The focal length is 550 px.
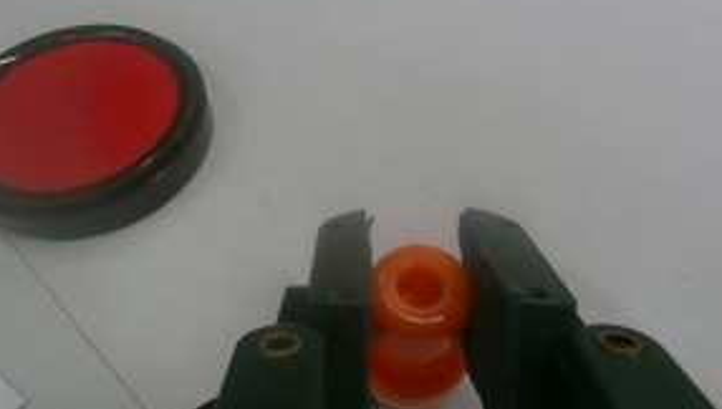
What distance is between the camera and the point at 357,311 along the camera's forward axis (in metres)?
0.07

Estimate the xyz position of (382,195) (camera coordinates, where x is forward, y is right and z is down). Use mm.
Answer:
(148, 6, -2)

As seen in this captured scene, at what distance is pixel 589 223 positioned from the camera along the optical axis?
0.468 ft

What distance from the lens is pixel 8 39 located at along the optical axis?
0.18 metres

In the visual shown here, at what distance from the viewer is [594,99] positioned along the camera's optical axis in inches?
6.61

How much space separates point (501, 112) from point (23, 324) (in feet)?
0.45

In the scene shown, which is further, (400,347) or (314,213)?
(314,213)

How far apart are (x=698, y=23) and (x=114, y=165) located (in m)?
0.19

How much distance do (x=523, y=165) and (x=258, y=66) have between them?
8.8cm

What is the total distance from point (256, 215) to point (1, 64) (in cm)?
8.8

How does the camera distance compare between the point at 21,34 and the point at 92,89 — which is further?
the point at 21,34

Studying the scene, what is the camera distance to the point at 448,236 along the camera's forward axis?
0.14 meters

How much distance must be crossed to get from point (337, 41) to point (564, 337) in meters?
0.14

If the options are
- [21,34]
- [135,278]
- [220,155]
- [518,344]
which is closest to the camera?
[518,344]

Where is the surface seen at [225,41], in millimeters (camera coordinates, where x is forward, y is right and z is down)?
(183, -44, -53)

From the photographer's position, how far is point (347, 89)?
0.560 ft

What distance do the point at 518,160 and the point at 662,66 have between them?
65 mm

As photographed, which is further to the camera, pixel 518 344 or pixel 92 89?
pixel 92 89

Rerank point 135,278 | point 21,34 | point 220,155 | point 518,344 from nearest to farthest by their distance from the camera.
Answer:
point 518,344
point 135,278
point 220,155
point 21,34

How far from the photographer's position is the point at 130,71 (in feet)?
0.52

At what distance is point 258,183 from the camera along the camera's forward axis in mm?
151

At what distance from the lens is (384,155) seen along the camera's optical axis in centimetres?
15.6

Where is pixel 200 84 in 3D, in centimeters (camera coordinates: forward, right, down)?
(15.4, -4.4, -3.3)
